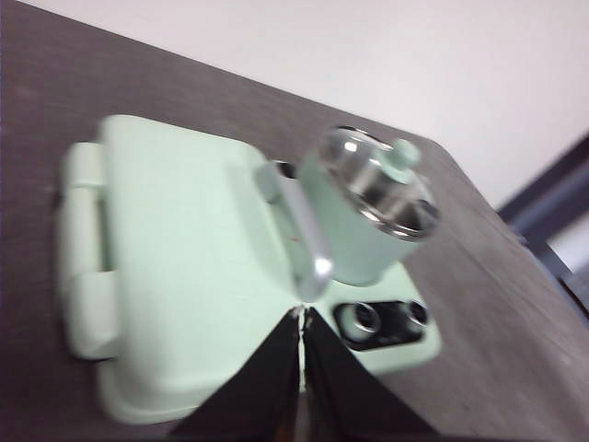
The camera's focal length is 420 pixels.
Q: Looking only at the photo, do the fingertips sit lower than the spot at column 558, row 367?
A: no
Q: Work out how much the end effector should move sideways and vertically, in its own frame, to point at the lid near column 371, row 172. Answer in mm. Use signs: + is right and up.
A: (72, -34)
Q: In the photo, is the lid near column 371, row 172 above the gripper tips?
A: yes
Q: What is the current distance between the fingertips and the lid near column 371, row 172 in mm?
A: 329
